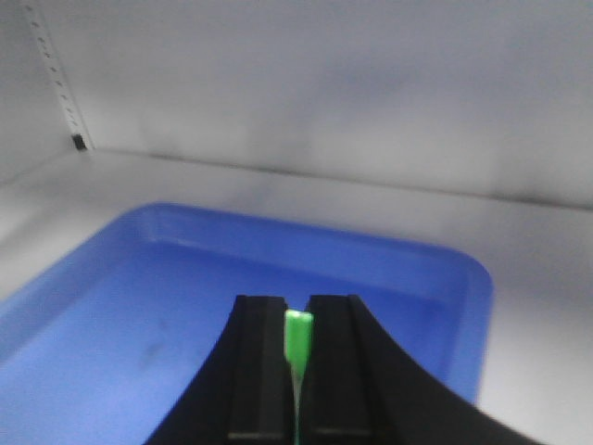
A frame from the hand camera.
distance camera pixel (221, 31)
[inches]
About 19.2 inches

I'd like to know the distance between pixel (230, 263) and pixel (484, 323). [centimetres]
About 20.6 centimetres

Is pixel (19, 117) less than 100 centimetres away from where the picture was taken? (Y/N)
Y

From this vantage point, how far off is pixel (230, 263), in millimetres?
About 385 millimetres

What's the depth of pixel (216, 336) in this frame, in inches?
About 12.4 inches

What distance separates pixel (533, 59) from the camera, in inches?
About 14.4 inches

